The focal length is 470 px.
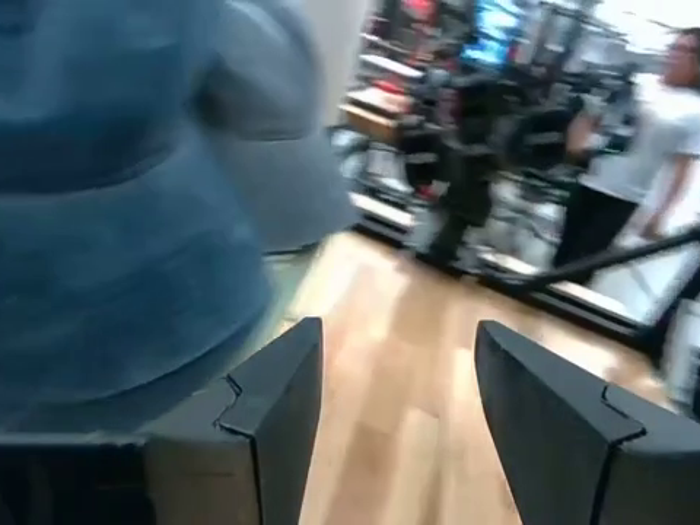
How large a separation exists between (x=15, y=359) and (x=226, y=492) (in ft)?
0.533

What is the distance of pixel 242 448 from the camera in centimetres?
5.5

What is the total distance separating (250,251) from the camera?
25.1 centimetres

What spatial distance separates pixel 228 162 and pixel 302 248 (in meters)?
0.079

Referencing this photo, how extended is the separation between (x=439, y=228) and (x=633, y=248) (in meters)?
0.303

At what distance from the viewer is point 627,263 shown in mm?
733

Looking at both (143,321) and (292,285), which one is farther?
(292,285)

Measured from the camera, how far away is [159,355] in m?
0.188

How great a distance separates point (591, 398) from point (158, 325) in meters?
0.167

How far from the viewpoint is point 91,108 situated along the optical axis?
18.3 centimetres

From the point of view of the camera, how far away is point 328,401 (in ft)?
1.433

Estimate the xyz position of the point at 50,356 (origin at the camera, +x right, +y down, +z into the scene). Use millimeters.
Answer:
(-110, 34, 173)

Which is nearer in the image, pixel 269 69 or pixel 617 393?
pixel 617 393

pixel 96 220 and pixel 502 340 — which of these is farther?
pixel 96 220

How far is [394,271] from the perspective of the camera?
69.6cm

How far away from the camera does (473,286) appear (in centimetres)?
74.5

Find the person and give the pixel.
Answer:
(632,161)

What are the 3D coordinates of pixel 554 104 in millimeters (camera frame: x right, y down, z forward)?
(221, -170, 504)
